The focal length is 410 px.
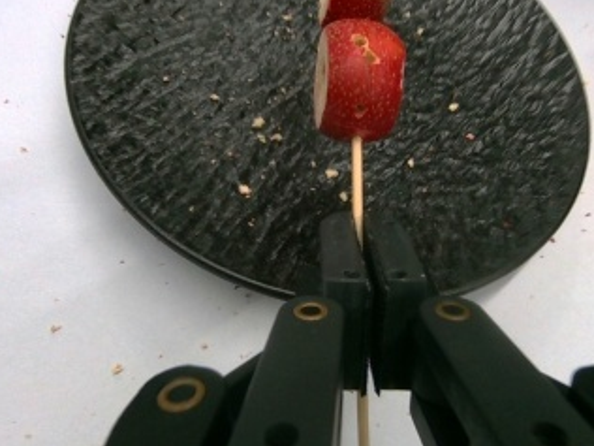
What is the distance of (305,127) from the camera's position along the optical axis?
6.38 inches

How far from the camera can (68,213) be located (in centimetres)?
14.8

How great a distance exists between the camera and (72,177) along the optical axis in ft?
0.50

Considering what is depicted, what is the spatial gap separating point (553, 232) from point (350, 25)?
105 millimetres

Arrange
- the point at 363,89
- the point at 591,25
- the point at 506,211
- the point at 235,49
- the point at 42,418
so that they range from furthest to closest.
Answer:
the point at 591,25 > the point at 235,49 > the point at 506,211 > the point at 42,418 > the point at 363,89

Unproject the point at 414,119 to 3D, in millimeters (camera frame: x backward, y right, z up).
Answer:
(-170, 50, 44)

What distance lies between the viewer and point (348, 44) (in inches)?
3.38

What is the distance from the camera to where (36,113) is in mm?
162

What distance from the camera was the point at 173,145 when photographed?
5.72 inches

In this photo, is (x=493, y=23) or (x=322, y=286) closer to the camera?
(x=322, y=286)

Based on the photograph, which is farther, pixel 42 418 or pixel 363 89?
pixel 42 418

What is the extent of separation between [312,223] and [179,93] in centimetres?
7.2

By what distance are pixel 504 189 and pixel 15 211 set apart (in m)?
0.18

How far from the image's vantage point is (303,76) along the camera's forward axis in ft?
0.57

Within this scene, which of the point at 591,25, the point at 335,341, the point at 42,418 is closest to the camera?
the point at 335,341

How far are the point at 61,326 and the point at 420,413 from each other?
116 millimetres

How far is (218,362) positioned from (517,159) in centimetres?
13.7

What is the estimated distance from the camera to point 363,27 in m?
0.09

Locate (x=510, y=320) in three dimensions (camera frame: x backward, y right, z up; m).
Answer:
(-0.149, 0.080, -0.037)

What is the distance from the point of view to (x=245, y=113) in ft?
0.53

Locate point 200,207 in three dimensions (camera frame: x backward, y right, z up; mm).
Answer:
(-134, -31, 5)

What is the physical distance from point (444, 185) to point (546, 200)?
3.7cm

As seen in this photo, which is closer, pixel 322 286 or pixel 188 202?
pixel 322 286
